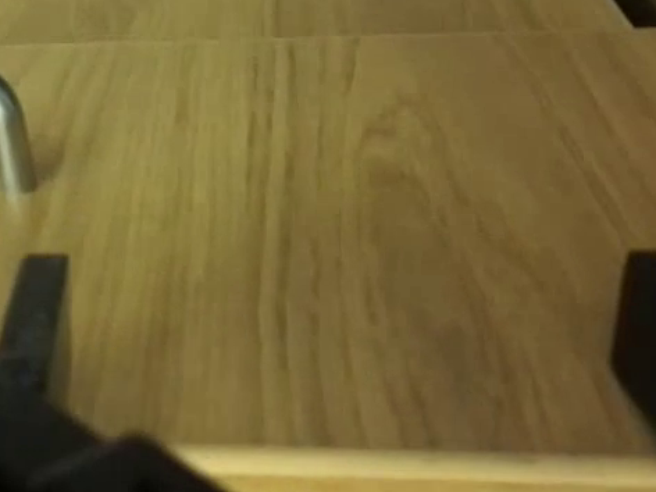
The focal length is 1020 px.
Prompt: What's the depth of the spot at 291,230 in this frame?
Response: Approx. 21 cm

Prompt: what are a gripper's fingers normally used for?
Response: they're used for grabbing and holding things.

Prompt: Let me know whether the point at 306,214 is farther from the camera than 10 cm. Write 1 for yes and 0 for no.
Response: 1

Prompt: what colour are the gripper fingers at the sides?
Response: they're black.

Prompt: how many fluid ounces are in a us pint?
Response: there are 16 us fluid ounces in a us pint.

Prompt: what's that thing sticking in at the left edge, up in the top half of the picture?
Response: it's a bent, shiny metal bar that looks like part of a handle.

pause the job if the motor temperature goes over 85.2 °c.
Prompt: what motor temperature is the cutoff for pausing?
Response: 85.2 °c

